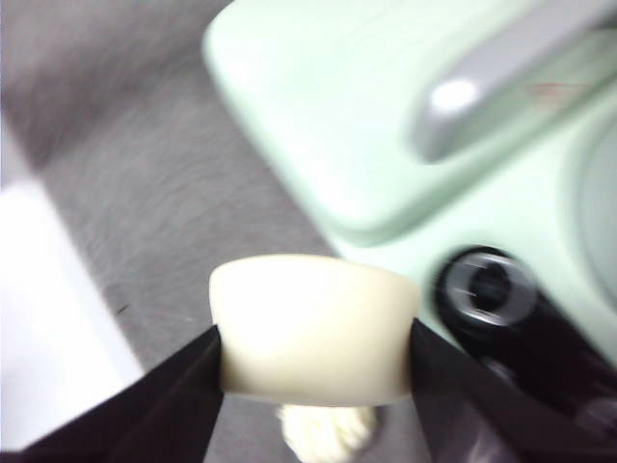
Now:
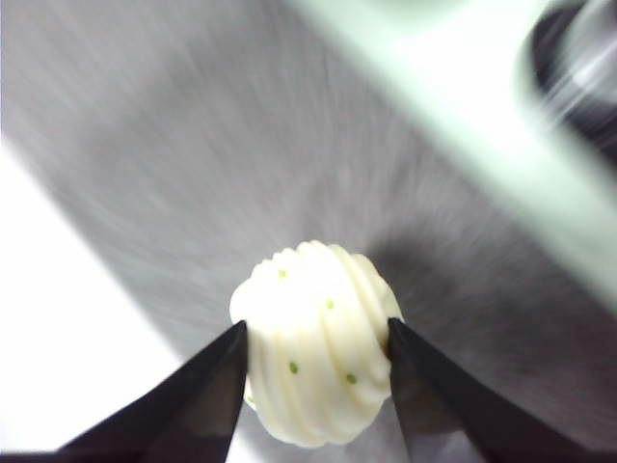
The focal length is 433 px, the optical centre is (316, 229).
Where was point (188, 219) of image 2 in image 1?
hidden
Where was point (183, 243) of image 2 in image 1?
hidden
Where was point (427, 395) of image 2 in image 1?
on the gripper
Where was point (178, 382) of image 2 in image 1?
on the gripper
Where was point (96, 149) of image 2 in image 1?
[153, 270]
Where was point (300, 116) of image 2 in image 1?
hidden
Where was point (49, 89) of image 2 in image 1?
[125, 219]
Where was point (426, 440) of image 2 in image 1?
on the gripper
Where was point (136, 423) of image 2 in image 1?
on the gripper
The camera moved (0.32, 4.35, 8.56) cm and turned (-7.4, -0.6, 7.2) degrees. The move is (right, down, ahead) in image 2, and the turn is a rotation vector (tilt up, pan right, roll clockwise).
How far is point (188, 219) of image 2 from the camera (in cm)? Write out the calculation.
Match in image 1: hidden, so can't triangulate
Depth by eye ≈ 21.2 cm
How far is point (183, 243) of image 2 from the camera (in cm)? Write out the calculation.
Match in image 1: hidden, so can't triangulate
Depth by eye ≈ 21.1 cm
